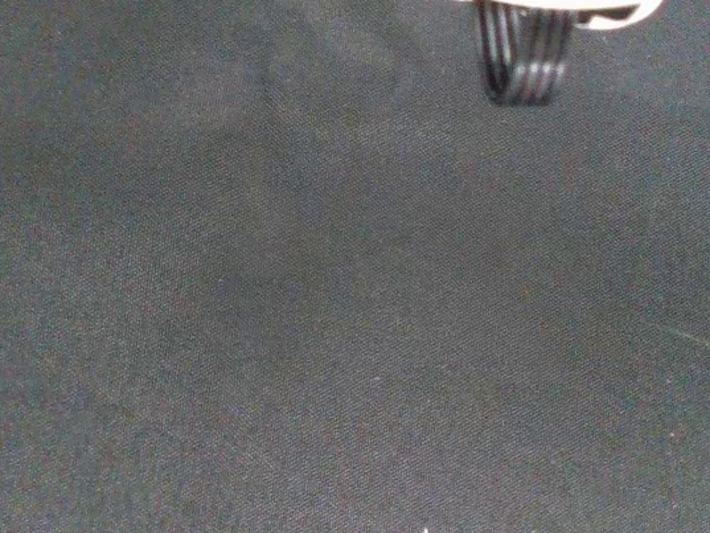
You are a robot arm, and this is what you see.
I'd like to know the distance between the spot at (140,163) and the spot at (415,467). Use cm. approx. 11 centimeters
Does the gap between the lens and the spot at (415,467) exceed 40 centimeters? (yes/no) no
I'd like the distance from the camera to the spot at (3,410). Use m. approx. 0.20 meters
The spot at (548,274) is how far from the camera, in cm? approx. 22 centimeters
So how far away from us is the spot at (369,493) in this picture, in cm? approx. 21 centimeters
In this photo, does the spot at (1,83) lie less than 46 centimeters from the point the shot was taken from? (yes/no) yes
